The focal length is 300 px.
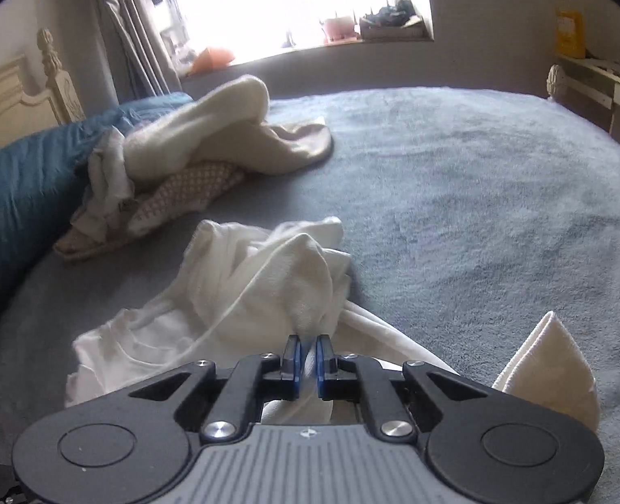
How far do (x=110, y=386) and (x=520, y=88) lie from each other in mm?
1851

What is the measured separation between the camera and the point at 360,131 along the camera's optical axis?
55.8cm

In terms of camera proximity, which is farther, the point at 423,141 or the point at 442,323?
the point at 423,141

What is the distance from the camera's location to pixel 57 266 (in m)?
0.434

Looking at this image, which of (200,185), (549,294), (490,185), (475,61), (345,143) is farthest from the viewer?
(475,61)

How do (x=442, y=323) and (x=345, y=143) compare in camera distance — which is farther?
(x=345, y=143)

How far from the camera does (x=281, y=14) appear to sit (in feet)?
5.578

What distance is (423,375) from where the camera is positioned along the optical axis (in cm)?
7.8

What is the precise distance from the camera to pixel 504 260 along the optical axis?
0.847 feet

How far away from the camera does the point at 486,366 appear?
0.188 m

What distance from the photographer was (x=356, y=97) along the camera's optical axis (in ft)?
2.528

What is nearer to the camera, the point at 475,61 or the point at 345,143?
the point at 345,143

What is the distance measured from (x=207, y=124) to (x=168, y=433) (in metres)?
0.453

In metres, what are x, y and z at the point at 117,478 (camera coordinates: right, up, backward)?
(-0.032, -0.036, -0.031)

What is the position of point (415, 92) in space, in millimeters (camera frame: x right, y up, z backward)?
(304, 466, -755)

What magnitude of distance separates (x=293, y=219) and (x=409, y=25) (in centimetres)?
154.5

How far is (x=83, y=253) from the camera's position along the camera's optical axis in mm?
418

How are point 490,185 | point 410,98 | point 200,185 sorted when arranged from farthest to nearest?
point 410,98 > point 200,185 > point 490,185

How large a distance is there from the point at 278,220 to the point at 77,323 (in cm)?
30.9

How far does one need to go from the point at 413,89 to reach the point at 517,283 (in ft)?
2.514

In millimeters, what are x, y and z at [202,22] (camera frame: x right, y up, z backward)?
(-820, 1784, -1739)

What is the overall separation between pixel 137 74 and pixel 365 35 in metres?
1.201

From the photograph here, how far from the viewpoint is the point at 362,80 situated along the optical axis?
1.356 metres
